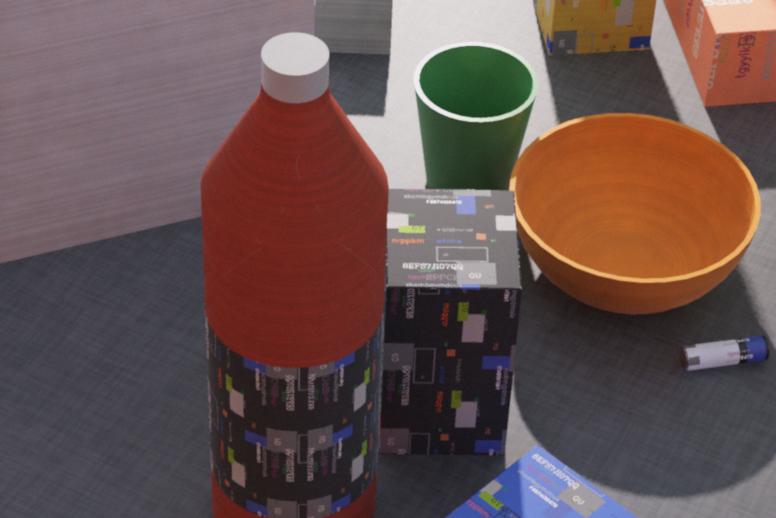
The cup near 473,95 — depth? Answer: around 137 cm
Which is more close to camera, the bottle near 294,299 or the battery near 724,353? Answer: the bottle
Tell me the distance from the viewpoint to the box near 449,321. Answer: around 114 cm
camera to the point at 694,194 distance pls Answer: around 134 cm
